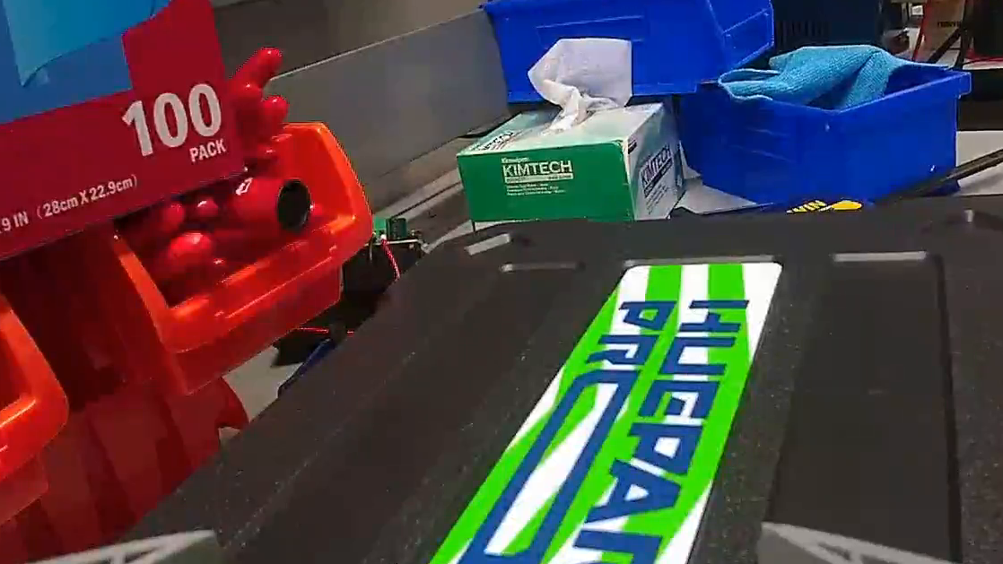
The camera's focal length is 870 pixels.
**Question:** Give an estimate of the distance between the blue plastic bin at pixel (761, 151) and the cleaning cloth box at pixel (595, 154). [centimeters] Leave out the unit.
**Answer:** 11

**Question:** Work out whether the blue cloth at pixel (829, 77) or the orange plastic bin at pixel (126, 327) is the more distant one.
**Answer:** blue cloth

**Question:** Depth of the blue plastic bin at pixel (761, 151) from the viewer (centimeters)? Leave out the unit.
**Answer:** 57

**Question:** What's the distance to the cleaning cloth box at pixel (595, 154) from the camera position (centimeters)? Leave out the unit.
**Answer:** 54

